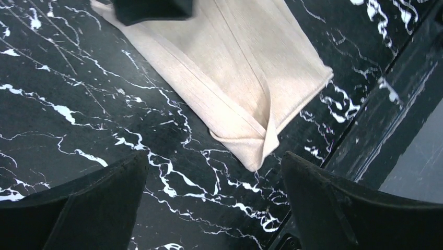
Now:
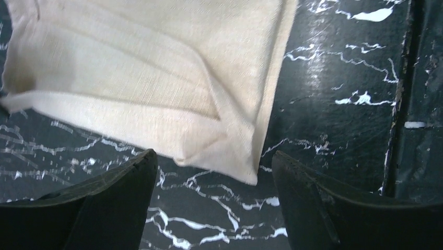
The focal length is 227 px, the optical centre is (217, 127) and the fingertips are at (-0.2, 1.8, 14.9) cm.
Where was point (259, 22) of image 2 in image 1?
[303, 90]
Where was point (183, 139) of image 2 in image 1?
[232, 125]
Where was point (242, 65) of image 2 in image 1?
[282, 104]
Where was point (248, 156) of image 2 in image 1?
[267, 155]
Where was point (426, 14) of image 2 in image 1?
[351, 129]
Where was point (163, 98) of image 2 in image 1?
[231, 93]
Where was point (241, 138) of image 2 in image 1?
[271, 144]
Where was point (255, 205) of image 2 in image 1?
[235, 183]
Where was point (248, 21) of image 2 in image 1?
[299, 85]
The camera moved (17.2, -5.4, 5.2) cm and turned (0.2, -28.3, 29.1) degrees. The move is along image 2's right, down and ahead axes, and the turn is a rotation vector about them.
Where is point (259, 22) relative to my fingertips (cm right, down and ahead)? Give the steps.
In image 1: (303, 90)
Lens distortion: small
With the camera's turn undone = (303, 90) rotated by (-0.2, 28.3, -29.1) degrees = (424, -9)
Disparity in x = 424 - 259 = 165 px
Pixels from centre = 424 - 217 = 207 px
Depth = (focal length * move right - pixels from centre * move ahead) / disparity = (227 * 17.2 - 207 * 5.2) / 165 = (3904.4 - 1076.4) / 165 = 2828 / 165 = 17.1 cm
Right of the camera = (x - centre x) * depth / focal length = (259 - 217) * 17.1 / 227 = 3.2 cm
Down from the camera = (y - centre y) * depth / focal length = (22 - 127) * 17.1 / 227 = -7.9 cm
Offset = (right, down, depth) - fingertips = (3.2, -7.9, 17.1) - (-0.2, 1.8, 14.9) = (3.4, -9.7, 2.2) cm
Between the fingers? no
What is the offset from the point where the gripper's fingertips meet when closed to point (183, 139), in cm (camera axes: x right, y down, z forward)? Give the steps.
In image 1: (232, 125)
Lens distortion: small
With the camera's turn undone = (232, 125) rotated by (-0.2, 28.3, -29.1) degrees = (350, 86)
Disparity in x = 350 - 183 = 167 px
Pixels from centre = 350 - 217 = 133 px
Depth = (focal length * move right - pixels from centre * move ahead) / disparity = (227 * 17.2 - 133 * 5.2) / 167 = (3904.4 - 691.6) / 167 = 3212.8 / 167 = 19.2 cm
Right of the camera = (x - centre x) * depth / focal length = (183 - 217) * 19.2 / 227 = -2.9 cm
Down from the camera = (y - centre y) * depth / focal length = (139 - 127) * 19.2 / 227 = 1.0 cm
Offset = (right, down, depth) - fingertips = (-2.9, 1.0, 19.2) - (-0.2, 1.8, 14.9) = (-2.7, -0.8, 4.3) cm
Between the fingers? no
